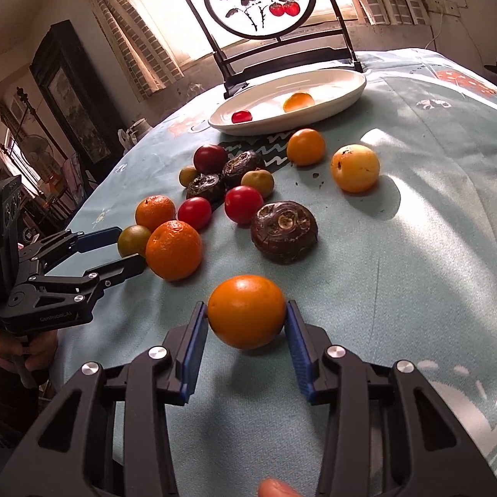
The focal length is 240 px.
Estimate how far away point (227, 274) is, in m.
0.165
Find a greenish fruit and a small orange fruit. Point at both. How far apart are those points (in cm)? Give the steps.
Greenish fruit: at (134, 240), depth ≈ 19.9 cm
Small orange fruit: at (246, 312), depth ≈ 9.8 cm
Difference across the image ≈ 10.9 cm
Depth difference = 19.9 - 9.8 = 10.1 cm
Total distance = √(difference across the image² + depth difference²) = √(10.9² + 10.1²) = 14.9 cm
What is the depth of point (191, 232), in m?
0.170
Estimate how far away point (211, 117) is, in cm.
33.8
